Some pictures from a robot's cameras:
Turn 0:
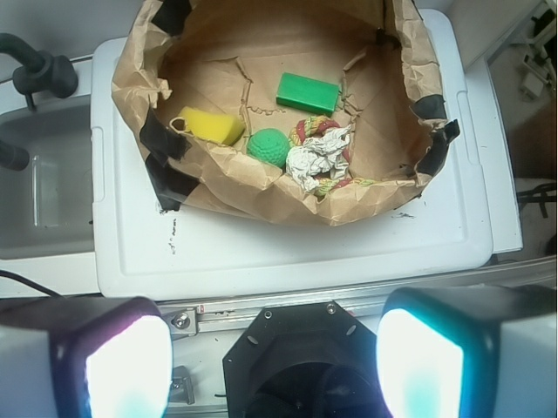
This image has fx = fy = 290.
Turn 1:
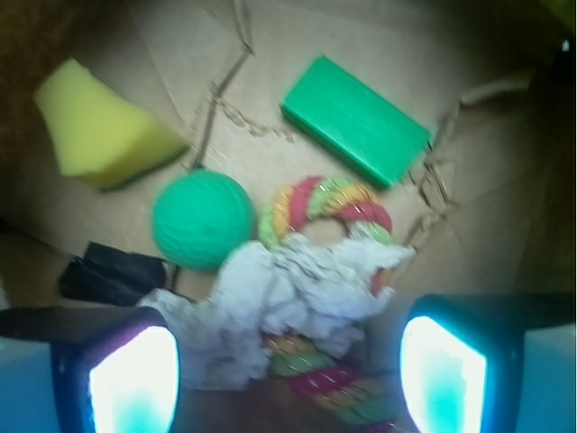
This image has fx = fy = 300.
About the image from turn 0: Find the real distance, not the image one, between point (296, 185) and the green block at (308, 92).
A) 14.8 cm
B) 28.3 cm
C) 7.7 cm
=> A)
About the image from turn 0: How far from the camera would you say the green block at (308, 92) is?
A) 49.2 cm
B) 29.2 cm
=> B)
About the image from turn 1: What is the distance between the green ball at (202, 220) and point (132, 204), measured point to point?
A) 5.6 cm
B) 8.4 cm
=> A)
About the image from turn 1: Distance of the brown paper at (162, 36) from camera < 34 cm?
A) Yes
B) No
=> A)
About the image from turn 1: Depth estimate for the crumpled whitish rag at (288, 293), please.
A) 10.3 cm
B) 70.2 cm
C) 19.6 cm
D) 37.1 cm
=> A)
